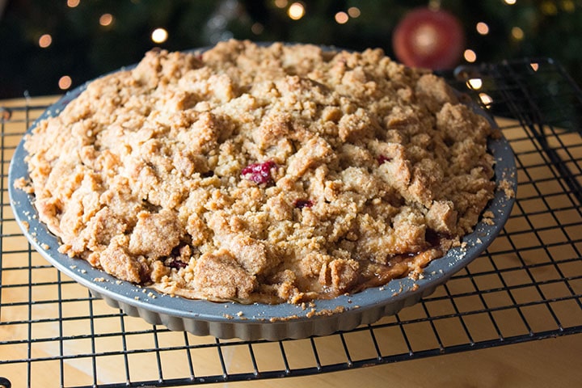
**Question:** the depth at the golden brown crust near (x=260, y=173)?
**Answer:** 593 mm

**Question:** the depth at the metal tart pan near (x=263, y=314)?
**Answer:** 536 mm

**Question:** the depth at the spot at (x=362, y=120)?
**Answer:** 619 mm

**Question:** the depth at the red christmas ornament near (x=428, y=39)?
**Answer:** 890 mm

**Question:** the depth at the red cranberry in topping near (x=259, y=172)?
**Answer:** 593 mm

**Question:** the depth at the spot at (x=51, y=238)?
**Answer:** 587 mm

